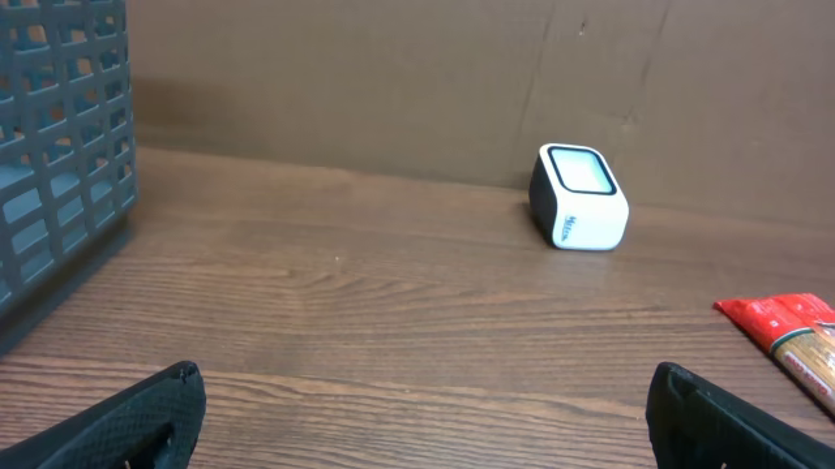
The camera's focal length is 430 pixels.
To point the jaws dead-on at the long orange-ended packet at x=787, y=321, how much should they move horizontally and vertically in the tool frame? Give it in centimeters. 32.7 centimeters to the right / 16.0 centimeters down
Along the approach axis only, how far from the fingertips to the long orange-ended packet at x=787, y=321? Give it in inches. about 9.1 inches
